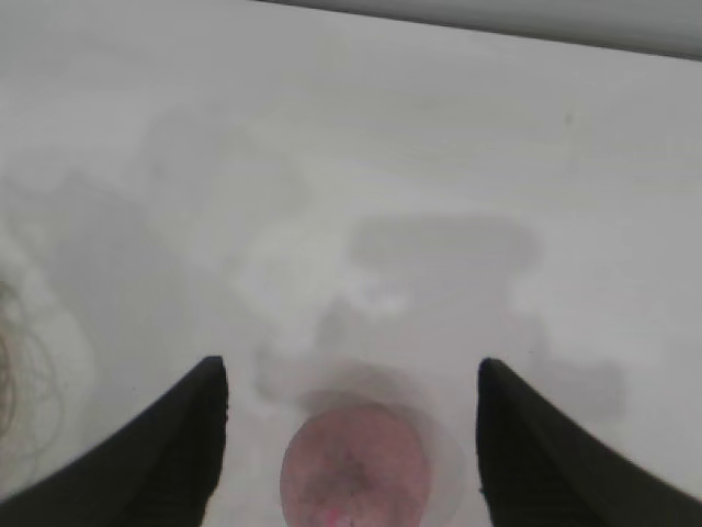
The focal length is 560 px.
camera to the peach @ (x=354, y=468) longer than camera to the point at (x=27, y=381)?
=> no
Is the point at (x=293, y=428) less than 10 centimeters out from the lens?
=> no
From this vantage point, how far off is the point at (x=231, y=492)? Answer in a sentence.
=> I'd estimate 26.7 centimeters.
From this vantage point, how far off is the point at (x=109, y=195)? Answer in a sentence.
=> That's 29.8 centimeters.
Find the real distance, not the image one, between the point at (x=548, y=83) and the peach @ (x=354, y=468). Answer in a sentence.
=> I get 19.3 centimeters.
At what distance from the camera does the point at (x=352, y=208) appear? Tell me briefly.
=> Around 27.5 centimeters.
